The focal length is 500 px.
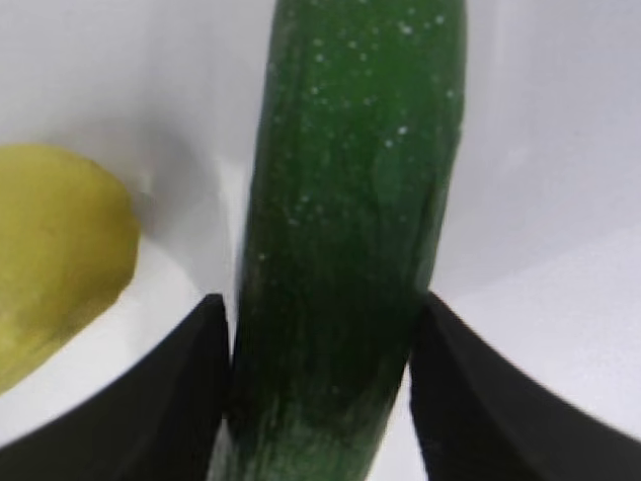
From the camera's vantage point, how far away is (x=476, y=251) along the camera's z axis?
12.8cm

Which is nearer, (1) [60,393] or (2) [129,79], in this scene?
(2) [129,79]

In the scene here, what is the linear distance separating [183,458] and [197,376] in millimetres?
14

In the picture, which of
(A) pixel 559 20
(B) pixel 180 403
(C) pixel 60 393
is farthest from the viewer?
(C) pixel 60 393

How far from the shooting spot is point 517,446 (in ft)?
0.209

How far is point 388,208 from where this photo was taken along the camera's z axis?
0.313ft

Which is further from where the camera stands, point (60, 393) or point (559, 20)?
point (60, 393)

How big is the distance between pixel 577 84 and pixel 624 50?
0.012 metres

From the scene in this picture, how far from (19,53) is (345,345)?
0.095 metres

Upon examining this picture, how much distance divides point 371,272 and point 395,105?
33mm

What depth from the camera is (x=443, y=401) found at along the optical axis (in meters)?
0.093

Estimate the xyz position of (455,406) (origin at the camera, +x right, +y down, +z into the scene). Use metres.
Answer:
(0.023, 0.028, 0.086)

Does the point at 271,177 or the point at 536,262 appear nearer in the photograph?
the point at 271,177

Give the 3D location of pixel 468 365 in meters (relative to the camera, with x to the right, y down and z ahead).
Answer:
(0.025, 0.021, 0.086)

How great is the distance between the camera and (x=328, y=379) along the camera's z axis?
0.347 ft

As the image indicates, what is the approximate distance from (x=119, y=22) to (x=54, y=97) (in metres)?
0.023

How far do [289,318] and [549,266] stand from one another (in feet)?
0.236

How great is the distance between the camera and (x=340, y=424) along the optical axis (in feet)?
0.361

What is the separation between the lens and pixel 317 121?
89 millimetres

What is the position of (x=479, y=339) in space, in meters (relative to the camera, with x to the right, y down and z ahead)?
(0.030, 0.019, 0.095)

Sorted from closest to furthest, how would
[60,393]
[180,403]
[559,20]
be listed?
[180,403]
[559,20]
[60,393]

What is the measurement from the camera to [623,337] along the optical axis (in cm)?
13.7

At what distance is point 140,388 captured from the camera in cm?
7.9
